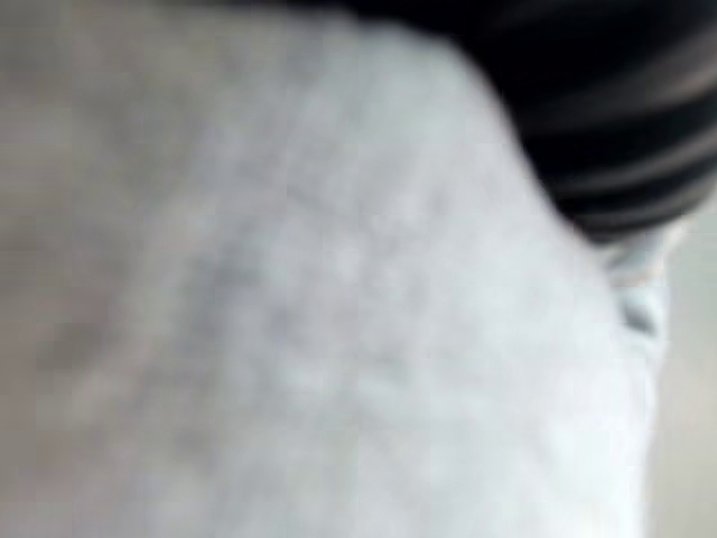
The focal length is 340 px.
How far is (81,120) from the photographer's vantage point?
6.6cm

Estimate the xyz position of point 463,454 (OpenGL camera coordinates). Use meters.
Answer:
(0.020, -0.036, -0.070)

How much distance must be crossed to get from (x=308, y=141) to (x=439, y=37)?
3.6 cm

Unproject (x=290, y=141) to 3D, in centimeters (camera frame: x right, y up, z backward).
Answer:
(-1.8, 3.4, -8.2)

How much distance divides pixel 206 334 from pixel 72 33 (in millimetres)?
69

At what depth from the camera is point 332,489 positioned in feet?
0.174

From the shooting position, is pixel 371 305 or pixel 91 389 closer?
pixel 91 389

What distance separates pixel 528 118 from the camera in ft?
0.237

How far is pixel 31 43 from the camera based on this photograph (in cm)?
6.4

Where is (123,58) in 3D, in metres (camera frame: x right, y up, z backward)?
(-0.048, 0.044, -0.067)

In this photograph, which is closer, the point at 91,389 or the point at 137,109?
the point at 91,389

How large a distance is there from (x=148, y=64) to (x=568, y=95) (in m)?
0.074

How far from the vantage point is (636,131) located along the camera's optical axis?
0.071m

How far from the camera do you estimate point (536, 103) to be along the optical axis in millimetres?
67

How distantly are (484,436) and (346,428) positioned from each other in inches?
1.18

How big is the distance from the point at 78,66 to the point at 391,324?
81 mm

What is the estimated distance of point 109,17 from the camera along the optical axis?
0.229 feet

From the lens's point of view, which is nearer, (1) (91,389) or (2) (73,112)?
(1) (91,389)

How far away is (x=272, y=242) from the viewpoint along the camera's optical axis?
0.230ft

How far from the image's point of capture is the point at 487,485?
6.2 centimetres

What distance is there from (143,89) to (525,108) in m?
0.069
